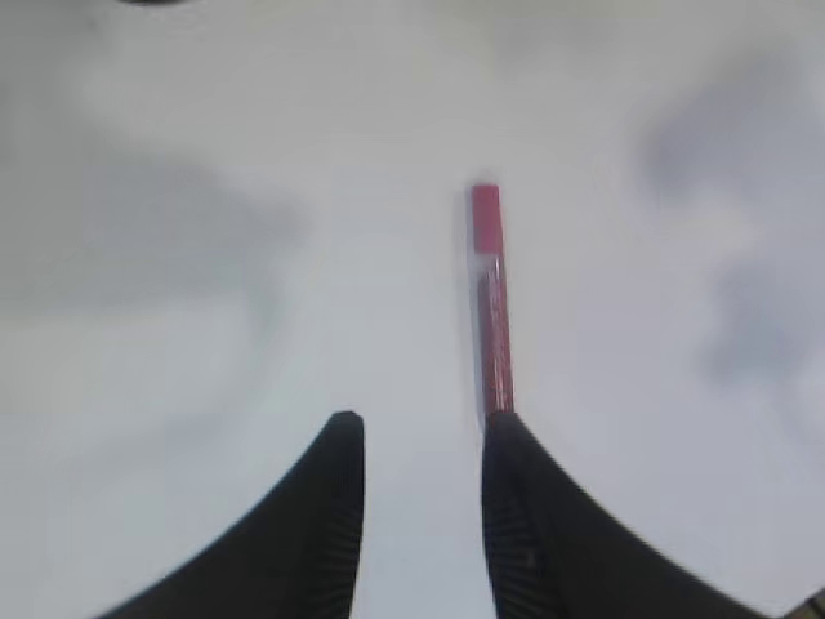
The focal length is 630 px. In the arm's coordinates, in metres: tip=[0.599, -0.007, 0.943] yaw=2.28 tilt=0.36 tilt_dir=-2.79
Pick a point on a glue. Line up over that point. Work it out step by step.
Glue: at (491, 303)
Going straight down, the gripper lands at: (370, 342)
Error right in the image ≈ 0.057 m
Error up in the image ≈ 0.019 m
Image right, in the arm's axes = (cos(yaw), sin(yaw)) = (cos(2.28), sin(2.28)) = (-0.651, 0.759)
Image up, in the arm's axes = (-sin(yaw), cos(yaw)) = (-0.759, -0.651)
Move = error right × image right + error up × image up = 0.057 × (-0.651, 0.759) + 0.019 × (-0.759, -0.651) = (-0.052, 0.031) m
New position = tip + move = (0.599, -0.007) + (-0.052, 0.031) = (0.547, 0.024) m
Length of the move = √((-0.052)² + 0.031²) = 0.061 m
Lined up already (within 0.02 m)? 0.061 ≥ 0.02, so no
